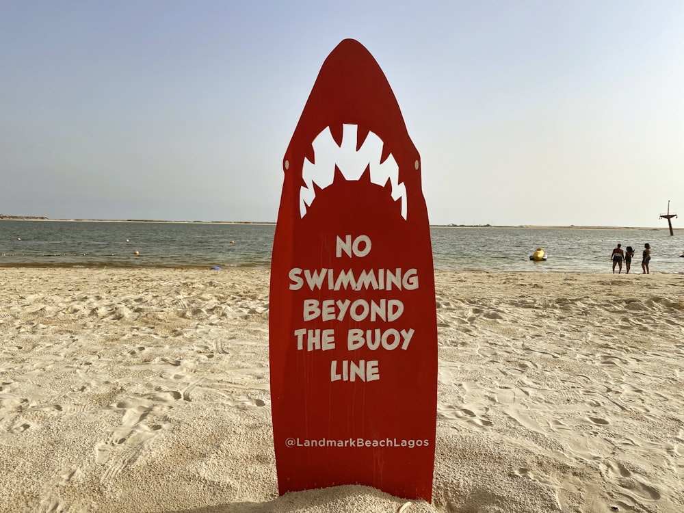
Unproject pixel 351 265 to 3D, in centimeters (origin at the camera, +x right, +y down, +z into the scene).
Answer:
(5, 5, 226)

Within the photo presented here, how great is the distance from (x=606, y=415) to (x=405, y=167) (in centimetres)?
268

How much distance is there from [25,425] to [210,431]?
51.5 inches

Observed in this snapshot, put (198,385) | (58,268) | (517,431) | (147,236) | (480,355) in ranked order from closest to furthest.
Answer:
(517,431) → (198,385) → (480,355) → (58,268) → (147,236)

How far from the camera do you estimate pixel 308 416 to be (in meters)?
2.28

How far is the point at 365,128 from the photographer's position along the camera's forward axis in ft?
7.34

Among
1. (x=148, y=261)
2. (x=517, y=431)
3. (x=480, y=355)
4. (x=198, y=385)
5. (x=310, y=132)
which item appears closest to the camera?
(x=310, y=132)

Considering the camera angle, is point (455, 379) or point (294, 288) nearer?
point (294, 288)

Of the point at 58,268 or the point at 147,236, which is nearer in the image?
the point at 58,268

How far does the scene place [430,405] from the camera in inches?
89.3

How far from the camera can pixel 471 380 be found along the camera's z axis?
13.4 ft

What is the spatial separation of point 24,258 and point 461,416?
2429 centimetres

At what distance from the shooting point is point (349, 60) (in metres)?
2.28

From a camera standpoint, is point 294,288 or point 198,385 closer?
point 294,288

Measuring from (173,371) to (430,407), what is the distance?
2.89 m

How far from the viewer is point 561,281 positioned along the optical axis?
12805 mm

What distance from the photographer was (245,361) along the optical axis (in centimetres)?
454

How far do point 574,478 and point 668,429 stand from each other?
1.18 meters

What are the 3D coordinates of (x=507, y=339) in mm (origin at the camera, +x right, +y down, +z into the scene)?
(2169, 1087, 5508)

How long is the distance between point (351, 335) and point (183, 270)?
49.1 feet

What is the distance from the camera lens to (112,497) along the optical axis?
225cm

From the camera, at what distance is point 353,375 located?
228 cm

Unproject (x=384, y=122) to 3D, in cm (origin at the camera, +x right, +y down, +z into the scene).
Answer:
(22, -71, 223)
